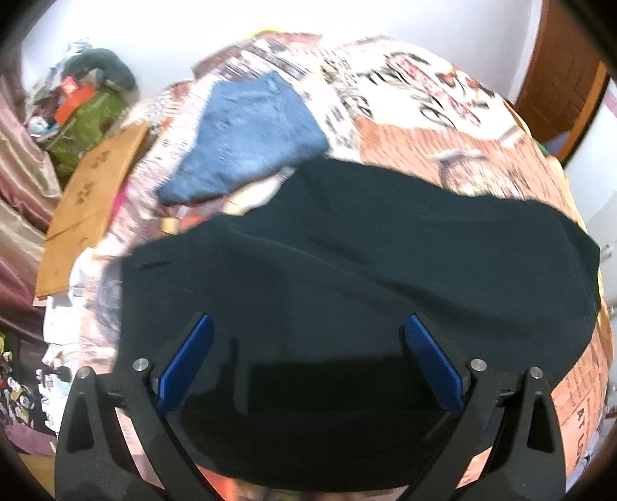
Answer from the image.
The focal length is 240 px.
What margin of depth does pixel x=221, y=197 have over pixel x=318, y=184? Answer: 11.0 centimetres
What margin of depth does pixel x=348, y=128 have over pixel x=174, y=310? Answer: 10.8 centimetres
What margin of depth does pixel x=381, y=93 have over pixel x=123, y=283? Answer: 11.9 centimetres
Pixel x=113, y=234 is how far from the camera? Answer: 22.9 centimetres
